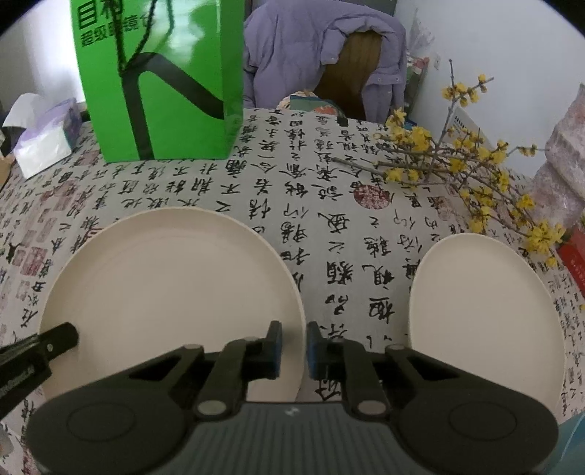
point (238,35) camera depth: 22.1 centimeters.
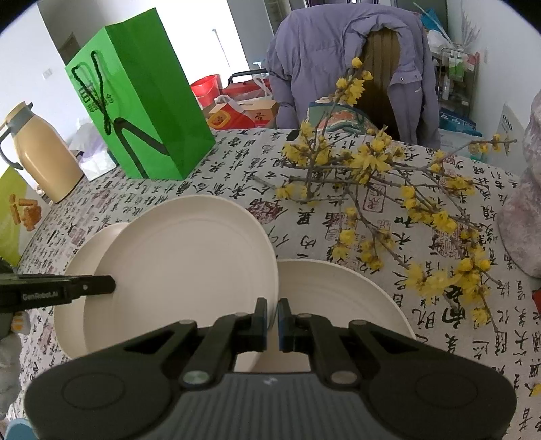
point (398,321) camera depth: 17.5 centimeters.
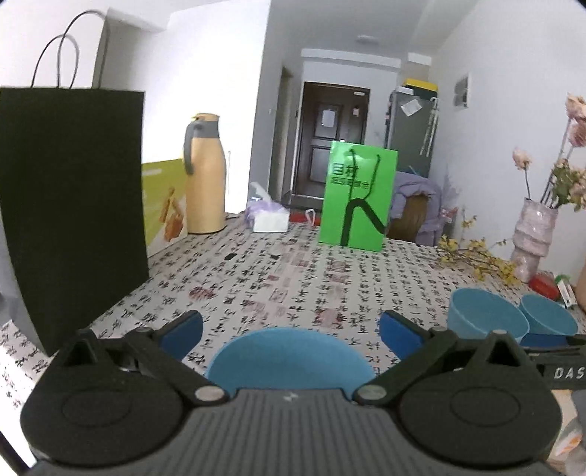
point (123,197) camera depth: 38.4 centimeters.
